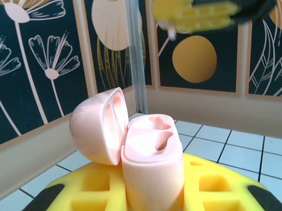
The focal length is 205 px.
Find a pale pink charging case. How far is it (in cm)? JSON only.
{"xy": [153, 162], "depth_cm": 6.0}
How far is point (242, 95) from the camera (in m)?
0.721
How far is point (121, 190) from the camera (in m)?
0.063
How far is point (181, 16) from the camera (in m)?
0.159
